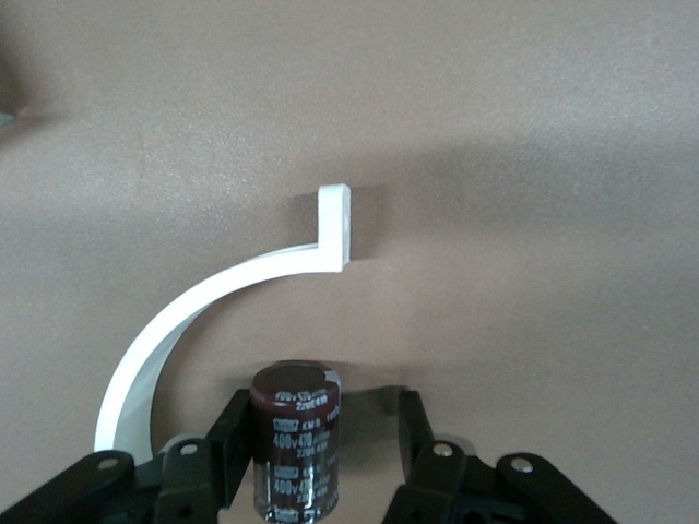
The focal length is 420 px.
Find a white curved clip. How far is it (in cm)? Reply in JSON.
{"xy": [122, 430], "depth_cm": 14.4}
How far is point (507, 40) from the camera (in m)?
0.134
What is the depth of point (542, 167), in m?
0.140
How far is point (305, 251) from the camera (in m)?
0.124
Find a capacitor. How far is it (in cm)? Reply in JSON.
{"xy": [295, 393], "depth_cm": 13.3}
